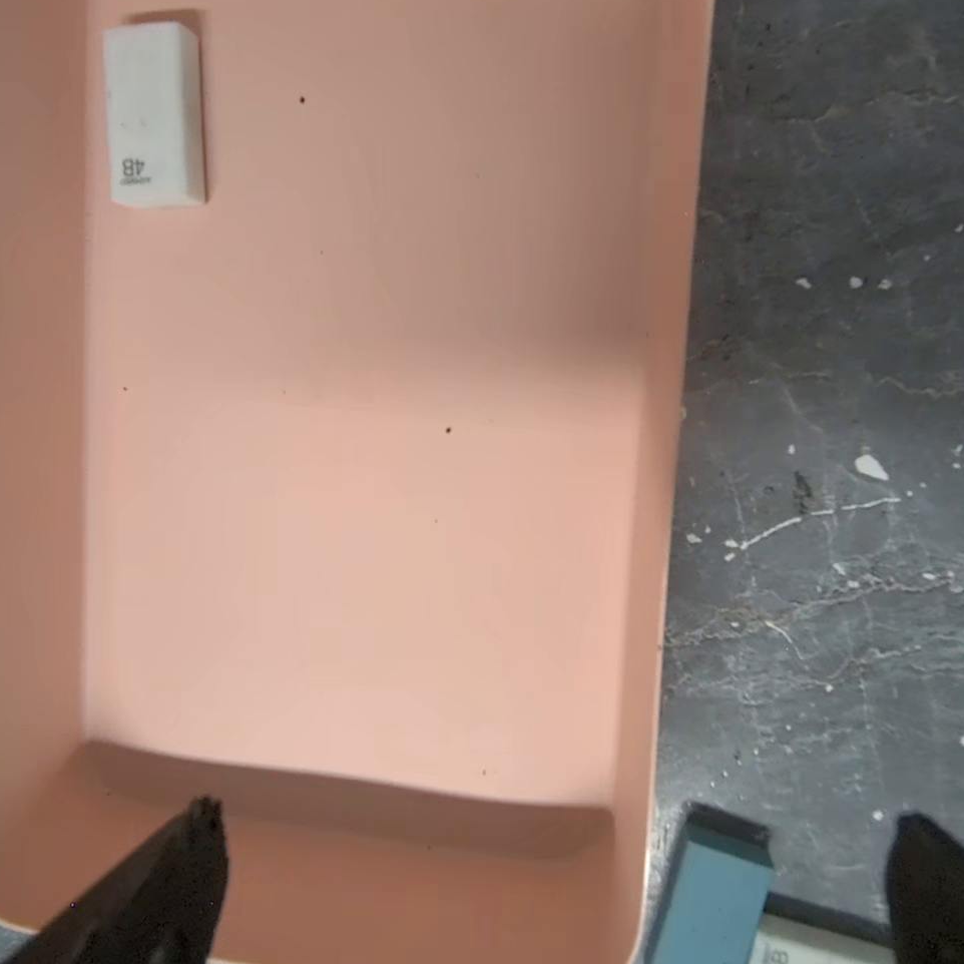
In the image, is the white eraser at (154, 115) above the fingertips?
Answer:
Yes.
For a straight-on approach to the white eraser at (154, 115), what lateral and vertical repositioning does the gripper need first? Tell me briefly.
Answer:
Slide 11.7 centimetres to the left and 8.4 centimetres up.
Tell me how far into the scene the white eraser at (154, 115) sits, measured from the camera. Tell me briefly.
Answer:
Around 19.0 centimetres.
